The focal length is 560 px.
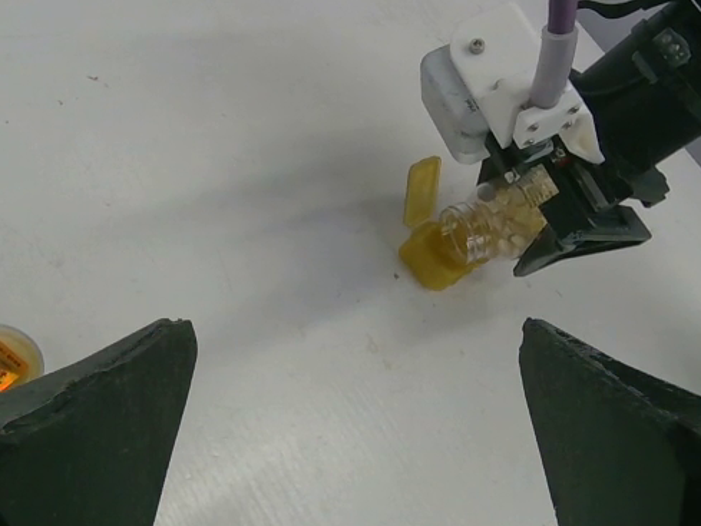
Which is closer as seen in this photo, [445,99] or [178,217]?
[445,99]

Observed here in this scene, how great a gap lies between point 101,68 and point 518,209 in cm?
25.5

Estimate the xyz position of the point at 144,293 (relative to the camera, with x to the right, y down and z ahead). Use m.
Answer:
(-0.099, 0.014, 0.269)

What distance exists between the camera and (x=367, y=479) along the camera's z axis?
27.3 cm

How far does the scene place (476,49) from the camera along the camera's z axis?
20.2 cm

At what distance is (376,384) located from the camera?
302 mm

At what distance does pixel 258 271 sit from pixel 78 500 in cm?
21.7

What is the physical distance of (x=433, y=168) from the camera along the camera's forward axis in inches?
13.39

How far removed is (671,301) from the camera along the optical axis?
47.6cm

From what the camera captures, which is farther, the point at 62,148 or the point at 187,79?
the point at 187,79

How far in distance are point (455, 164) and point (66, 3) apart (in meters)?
0.28

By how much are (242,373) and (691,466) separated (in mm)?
223

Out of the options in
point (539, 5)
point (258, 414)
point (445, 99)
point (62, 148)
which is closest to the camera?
point (445, 99)

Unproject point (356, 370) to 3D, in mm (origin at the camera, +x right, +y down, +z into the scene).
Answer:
(3, 57, 301)

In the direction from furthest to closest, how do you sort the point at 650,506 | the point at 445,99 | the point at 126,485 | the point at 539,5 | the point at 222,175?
the point at 539,5 > the point at 222,175 > the point at 445,99 > the point at 126,485 > the point at 650,506

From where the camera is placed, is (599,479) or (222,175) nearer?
(599,479)

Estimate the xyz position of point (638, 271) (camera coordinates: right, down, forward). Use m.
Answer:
(0.247, 0.007, 0.477)

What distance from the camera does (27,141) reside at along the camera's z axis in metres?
0.28

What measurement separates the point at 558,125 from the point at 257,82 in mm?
238

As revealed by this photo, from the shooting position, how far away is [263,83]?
0.38m

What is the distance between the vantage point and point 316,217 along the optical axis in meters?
0.34

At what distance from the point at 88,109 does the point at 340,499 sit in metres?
0.24

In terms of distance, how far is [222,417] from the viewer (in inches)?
10.08
